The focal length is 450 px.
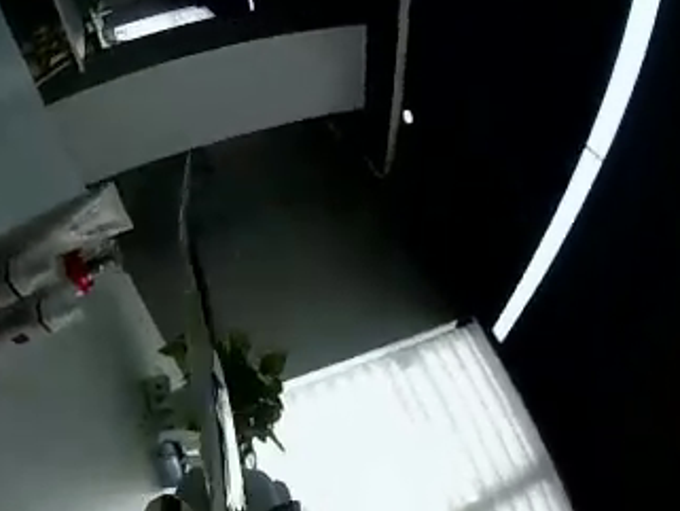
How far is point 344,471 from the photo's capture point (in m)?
2.305

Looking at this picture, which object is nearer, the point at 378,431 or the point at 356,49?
the point at 378,431

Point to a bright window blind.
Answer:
(420, 465)

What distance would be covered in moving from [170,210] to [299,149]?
1253mm

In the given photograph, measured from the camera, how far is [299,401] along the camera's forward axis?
2531 millimetres

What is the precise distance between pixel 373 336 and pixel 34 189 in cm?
240.7

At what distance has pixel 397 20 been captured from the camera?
2.602 meters

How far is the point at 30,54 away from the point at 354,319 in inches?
121.34

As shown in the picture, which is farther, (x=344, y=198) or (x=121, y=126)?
(x=344, y=198)

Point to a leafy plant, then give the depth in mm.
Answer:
(251, 391), 1080 mm

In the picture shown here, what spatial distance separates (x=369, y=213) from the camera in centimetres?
347.5

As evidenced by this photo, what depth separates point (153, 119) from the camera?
2.582m

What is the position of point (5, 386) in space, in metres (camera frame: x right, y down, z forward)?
(-0.326, 0.117, 0.335)

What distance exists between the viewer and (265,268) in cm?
303.7

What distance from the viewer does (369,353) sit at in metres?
2.762

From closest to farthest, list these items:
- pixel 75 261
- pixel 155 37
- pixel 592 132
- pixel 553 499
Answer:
pixel 75 261
pixel 592 132
pixel 553 499
pixel 155 37

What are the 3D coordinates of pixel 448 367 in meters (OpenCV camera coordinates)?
(0.713, 0.686, 2.775)

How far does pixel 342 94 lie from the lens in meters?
3.096

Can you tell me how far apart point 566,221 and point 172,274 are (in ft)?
7.881
